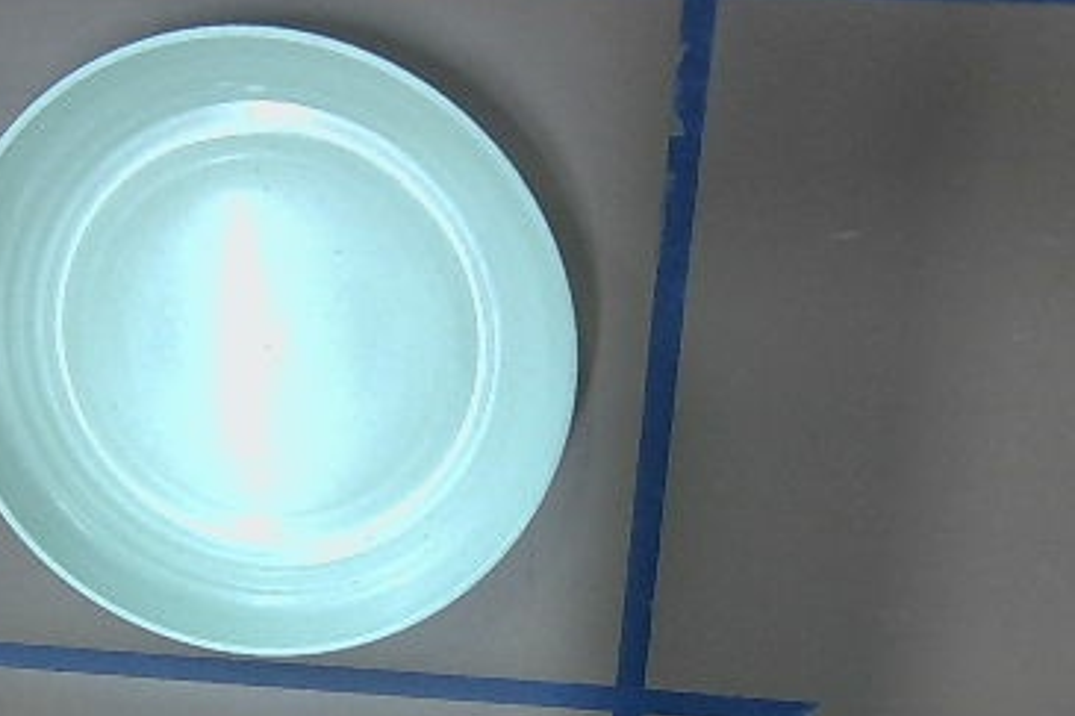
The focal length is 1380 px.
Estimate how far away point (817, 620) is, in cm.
46.0
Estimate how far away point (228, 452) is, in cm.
45.2
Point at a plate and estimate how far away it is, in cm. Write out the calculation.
Location: (263, 346)
Edges: (257, 27), (257, 652)
Size in pixels = 652 − 27 = 625 px
True size ≈ 19.6 cm
Depth = focal length × true size / size in pixels = 1380 × 19.6 / 625 = 43.3 cm
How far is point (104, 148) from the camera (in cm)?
41.6
